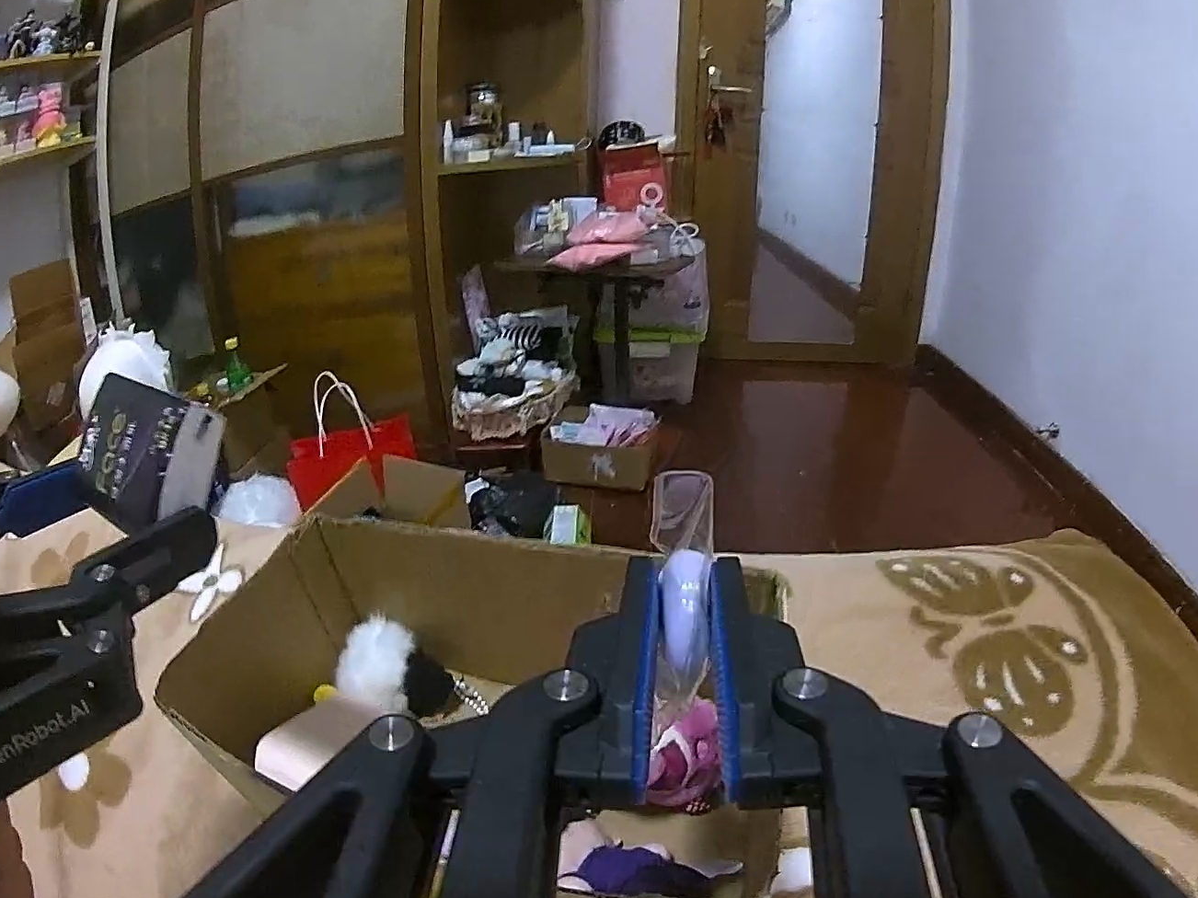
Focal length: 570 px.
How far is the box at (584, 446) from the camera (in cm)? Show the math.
Real span ~ 24.3 cm
Edges: (542, 442), (654, 454)
Apparent span = sqrt((654 - 542)**2 + (454 - 442)**2) = 113 px
Distance from the camera = focal length * real span / apparent span = 570 * 24.3 / 113 = 122.6 cm
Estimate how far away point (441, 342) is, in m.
1.225
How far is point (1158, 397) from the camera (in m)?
0.902
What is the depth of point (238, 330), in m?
1.216
